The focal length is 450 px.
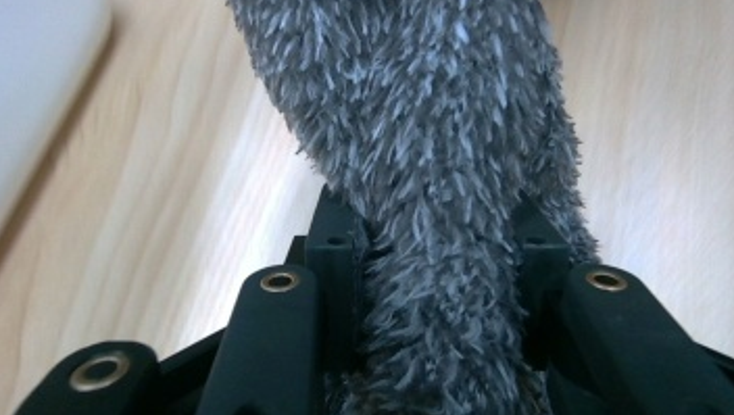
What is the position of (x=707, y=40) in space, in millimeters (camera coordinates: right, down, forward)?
(133, -65, 171)

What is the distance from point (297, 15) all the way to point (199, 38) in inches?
6.11

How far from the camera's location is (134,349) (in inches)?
2.51

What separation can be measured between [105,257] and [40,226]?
3.6 centimetres

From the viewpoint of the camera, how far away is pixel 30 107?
7.30 inches

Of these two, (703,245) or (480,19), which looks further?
(703,245)

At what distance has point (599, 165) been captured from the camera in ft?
0.510

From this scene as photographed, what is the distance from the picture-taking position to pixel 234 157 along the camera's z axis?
0.185 metres

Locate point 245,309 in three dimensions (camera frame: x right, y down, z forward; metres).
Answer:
(-0.018, 0.015, 0.068)

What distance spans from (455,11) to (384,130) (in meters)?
0.026

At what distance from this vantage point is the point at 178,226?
6.91 inches

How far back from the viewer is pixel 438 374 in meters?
0.074

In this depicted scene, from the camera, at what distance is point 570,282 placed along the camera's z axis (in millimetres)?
73

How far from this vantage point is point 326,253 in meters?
0.079

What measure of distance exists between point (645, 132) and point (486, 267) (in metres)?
0.118

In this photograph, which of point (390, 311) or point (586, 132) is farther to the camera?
point (586, 132)

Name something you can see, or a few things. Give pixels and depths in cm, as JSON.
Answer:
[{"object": "cloth", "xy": [436, 107], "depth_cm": 8.4}]

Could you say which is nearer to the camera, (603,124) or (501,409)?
(501,409)
